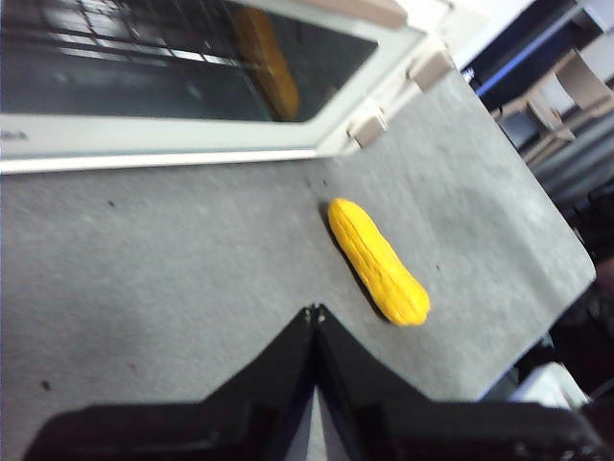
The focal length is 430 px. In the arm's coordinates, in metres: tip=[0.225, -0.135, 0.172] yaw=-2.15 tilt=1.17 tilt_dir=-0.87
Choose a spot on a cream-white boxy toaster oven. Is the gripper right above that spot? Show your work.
Cream-white boxy toaster oven: at (346, 77)
Spot straight below the gripper: below the image
Gap right in the image ~ 0.054 m
Gap up in the image ~ 0.249 m
Image right, in the arm's axes = (cos(yaw), sin(yaw)) = (cos(-2.15), sin(-2.15)) = (-0.547, -0.837)
Image up, in the arm's axes = (-sin(yaw), cos(yaw)) = (0.837, -0.547)
Move = gap right * image right + gap up * image up = 0.054 * (-0.547, -0.837) + 0.249 * (0.837, -0.547) = (0.179, -0.181) m
New position = tip + move = (0.225, -0.135) + (0.179, -0.181) = (0.404, -0.316) m
Length of the move = sqrt(0.179**2 + (-0.181)**2) = 0.255 m
Lined up (within 0.02 m)? 0.255 >= 0.02, so no
